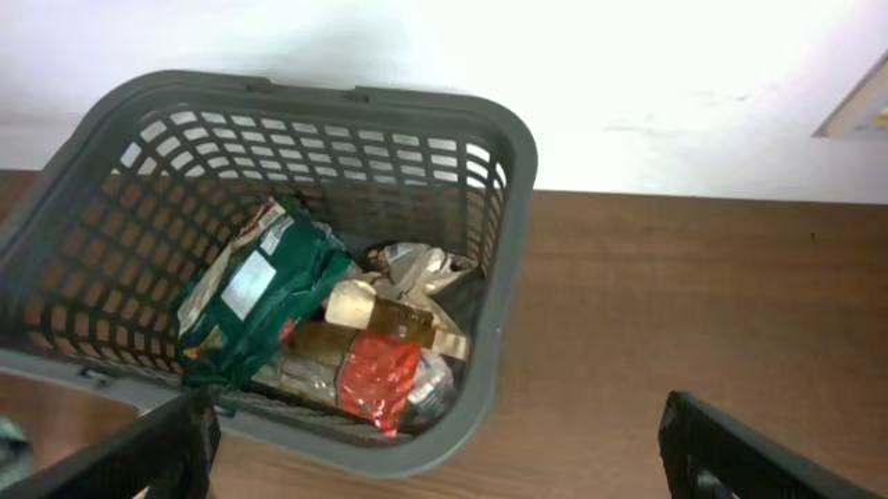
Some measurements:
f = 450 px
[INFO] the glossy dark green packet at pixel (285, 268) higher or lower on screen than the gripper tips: higher
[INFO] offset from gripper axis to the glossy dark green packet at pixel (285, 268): 15 centimetres to the left / 13 centimetres down
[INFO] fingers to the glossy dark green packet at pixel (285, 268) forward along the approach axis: 32 centimetres
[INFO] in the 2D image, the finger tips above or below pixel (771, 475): above
